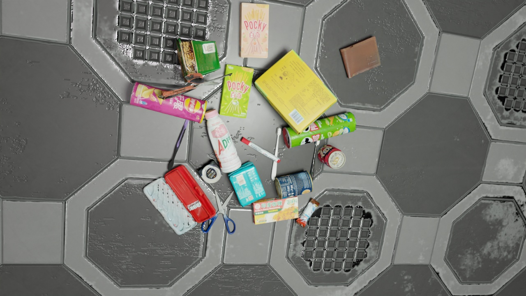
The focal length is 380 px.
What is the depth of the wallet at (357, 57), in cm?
123.3
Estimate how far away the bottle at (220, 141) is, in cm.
116.9
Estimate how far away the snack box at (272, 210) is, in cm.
128.3
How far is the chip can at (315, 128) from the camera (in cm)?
123.3
